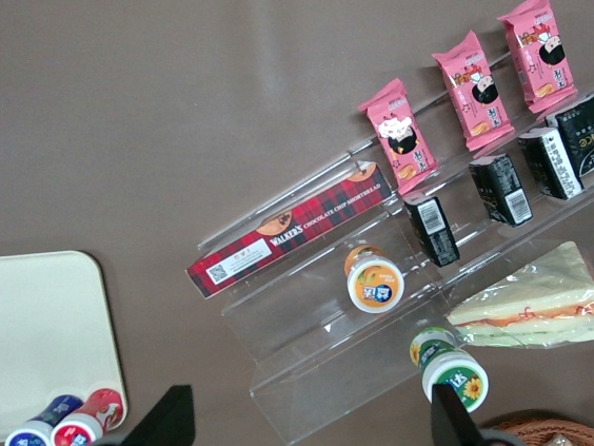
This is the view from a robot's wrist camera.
(1) To bring the biscuit box at x=225, y=266 to the sandwich, is the motion to the right or to the left in the image?
Solution: right
(2) Is the measured width of the biscuit box at x=225, y=266 below 2cm?
Solution: nope
